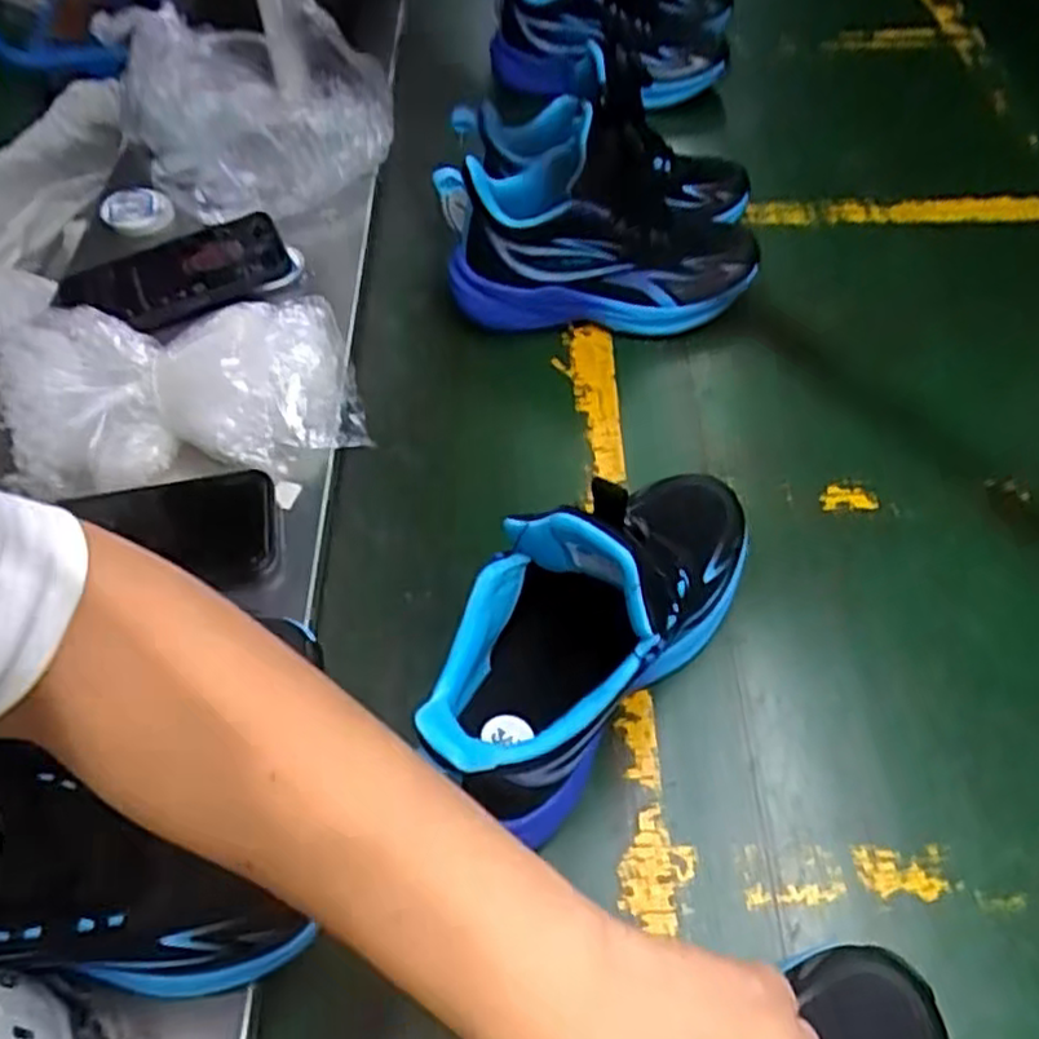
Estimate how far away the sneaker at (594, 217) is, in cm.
62.4
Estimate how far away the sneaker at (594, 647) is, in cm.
42.4
